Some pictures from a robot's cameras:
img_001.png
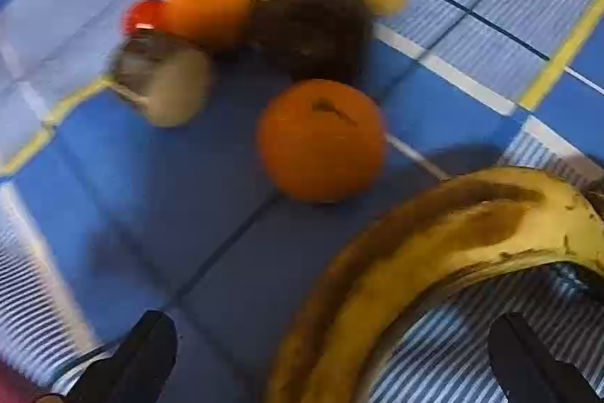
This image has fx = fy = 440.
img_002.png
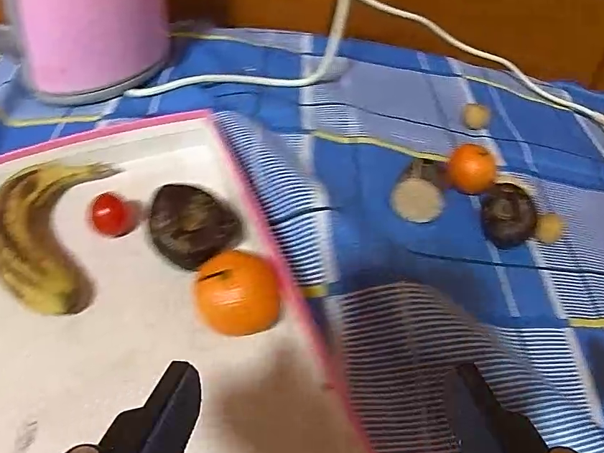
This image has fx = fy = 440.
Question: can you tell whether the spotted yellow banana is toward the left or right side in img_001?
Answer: Right

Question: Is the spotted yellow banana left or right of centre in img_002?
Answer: Left

